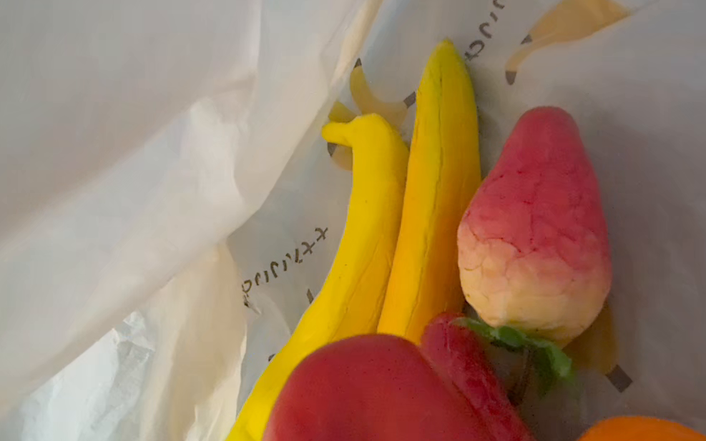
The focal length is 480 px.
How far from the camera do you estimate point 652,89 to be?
0.157 m

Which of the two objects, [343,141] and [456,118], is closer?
[456,118]

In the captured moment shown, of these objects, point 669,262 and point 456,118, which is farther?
point 456,118

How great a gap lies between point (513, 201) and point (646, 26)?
87 millimetres

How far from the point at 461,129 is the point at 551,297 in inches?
3.56

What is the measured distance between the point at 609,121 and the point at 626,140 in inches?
0.41

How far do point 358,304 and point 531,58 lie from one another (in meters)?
0.120

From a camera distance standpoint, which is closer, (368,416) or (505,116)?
(368,416)

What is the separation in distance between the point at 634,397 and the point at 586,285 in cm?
4.2

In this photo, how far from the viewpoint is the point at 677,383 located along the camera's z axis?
0.417 feet

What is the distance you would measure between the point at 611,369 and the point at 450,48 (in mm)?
143

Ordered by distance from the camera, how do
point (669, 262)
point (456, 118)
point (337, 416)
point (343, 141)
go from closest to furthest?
point (337, 416) → point (669, 262) → point (456, 118) → point (343, 141)

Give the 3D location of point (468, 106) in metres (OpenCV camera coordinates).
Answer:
(0.050, -0.044, 0.204)

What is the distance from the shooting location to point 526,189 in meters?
0.135

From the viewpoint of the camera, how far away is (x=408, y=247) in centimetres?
18.4

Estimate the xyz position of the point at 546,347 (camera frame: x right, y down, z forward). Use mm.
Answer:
(59, 36, 137)

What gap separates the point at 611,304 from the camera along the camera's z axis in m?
0.149

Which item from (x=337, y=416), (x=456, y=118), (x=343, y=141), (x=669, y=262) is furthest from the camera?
(x=343, y=141)

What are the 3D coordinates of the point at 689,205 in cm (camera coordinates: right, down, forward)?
(10.5, -0.4, 13.9)

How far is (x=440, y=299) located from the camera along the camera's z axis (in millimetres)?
176

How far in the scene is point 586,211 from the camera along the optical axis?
0.132 metres

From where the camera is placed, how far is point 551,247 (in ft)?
0.412

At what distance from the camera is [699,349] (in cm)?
12.5
